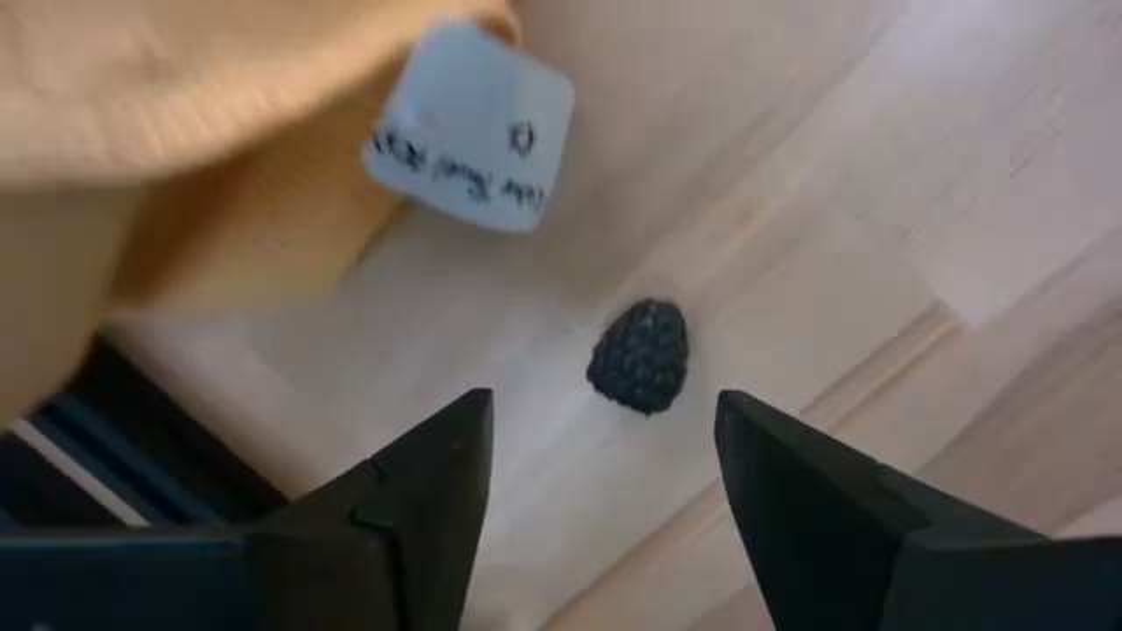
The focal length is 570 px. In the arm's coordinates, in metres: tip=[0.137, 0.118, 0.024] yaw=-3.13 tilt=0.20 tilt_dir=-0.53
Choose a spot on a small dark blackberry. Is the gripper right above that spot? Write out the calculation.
Small dark blackberry: at (637, 367)
Where the gripper would land: (627, 379)
Offset right in the picture ≈ 0.003 m
Offset up in the picture ≈ 0.003 m
Picture right, in the arm's axes = (cos(yaw), sin(yaw)) = (cos(-3.13), sin(-3.13)) = (-1.000, -0.012)
Picture up, in the arm's axes = (-sin(yaw), cos(yaw)) = (0.012, -1.000)
Move = offset right * picture right + offset up * picture up = 0.003 * (-1.000, -0.012) + 0.003 * (0.012, -1.000) = (-0.003, -0.003) m
New position = tip + move = (0.137, 0.118) + (-0.003, -0.003) = (0.134, 0.115) m
Distance to move = sqrt((-0.003)^2 + (-0.003)^2) = 0.004 m
Lined up (within 0.02 m)? 0.004 < 0.02, so yes
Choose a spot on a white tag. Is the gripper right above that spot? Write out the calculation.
White tag: at (465, 146)
Where the gripper would land: (627, 379)
Offset right in the picture ≈ -0.030 m
Offset up in the picture ≈ 0.051 m
Picture right, in the arm's axes = (cos(yaw), sin(yaw)) = (cos(-3.13), sin(-3.13)) = (-1.000, -0.012)
Picture up, in the arm's axes = (-sin(yaw), cos(yaw)) = (0.012, -1.000)
Move = offset right * picture right + offset up * picture up = -0.030 * (-1.000, -0.012) + 0.051 * (0.012, -1.000) = (0.031, -0.051) m
New position = tip + move = (0.137, 0.118) + (0.031, -0.051) = (0.168, 0.067) m
Distance to move = sqrt(0.031^2 + (-0.051)^2) = 0.060 m
Lined up (within 0.02 m)? 0.060 >= 0.02, so no
